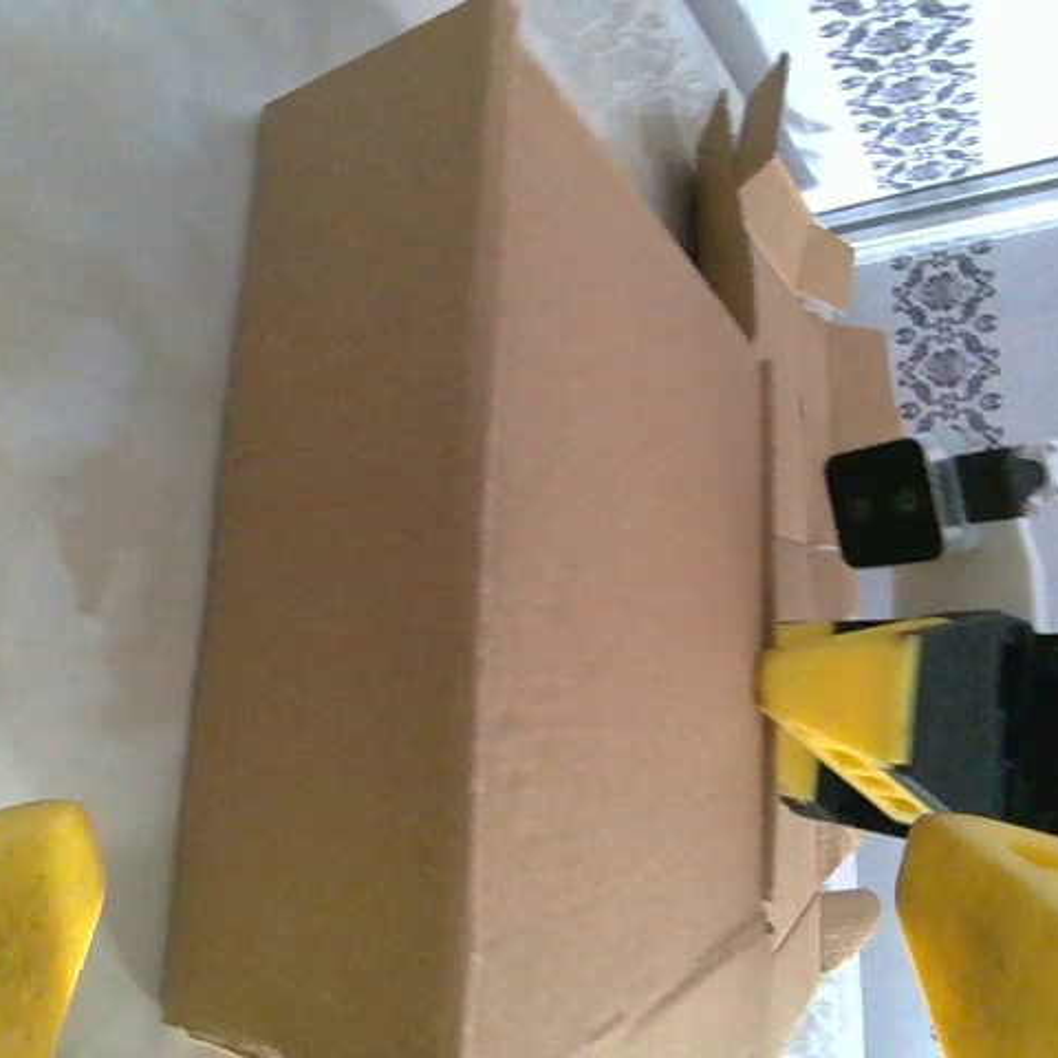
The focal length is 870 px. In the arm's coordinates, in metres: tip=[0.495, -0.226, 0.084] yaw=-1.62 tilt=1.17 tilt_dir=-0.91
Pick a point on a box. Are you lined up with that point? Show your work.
Box: pixel (488, 554)
Where the gripper would land if lowered straight down: (125, 813)
Offset right in the picture ≈ 0.013 m
Offset up in the picture ≈ 0.036 m
Picture right, in the arm's axes = (cos(yaw), sin(yaw)) = (cos(-1.62), sin(-1.62)) = (-0.049, -0.999)
Picture up, in the arm's axes = (-sin(yaw), cos(yaw)) = (0.999, -0.049)
Move = offset right × picture right + offset up × picture up = 0.013 × (-0.049, -0.999) + 0.036 × (0.999, -0.049) = (0.035, -0.015) m
Target = tip + move = (0.495, -0.226) + (0.035, -0.015) = (0.530, -0.241) m
Distance to move = √(0.035² + (-0.015)²) = 0.038 m
Lined up (within 0.02 m)? 0.038 ≥ 0.02, so no
